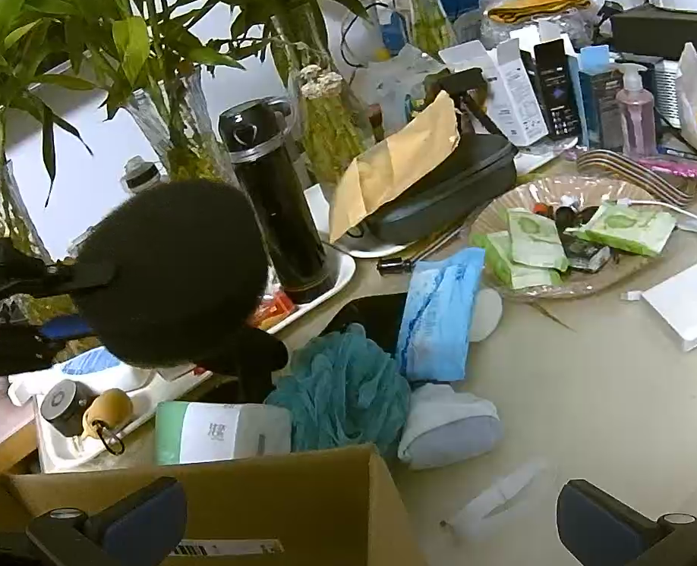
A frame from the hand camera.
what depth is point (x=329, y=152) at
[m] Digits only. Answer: 0.831
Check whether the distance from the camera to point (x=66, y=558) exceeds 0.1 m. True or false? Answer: False
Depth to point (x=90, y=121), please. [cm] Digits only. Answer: 108.0
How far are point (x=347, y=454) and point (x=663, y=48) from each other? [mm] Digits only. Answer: 784
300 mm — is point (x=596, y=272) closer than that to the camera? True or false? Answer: False
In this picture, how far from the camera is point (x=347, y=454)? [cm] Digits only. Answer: 23.9
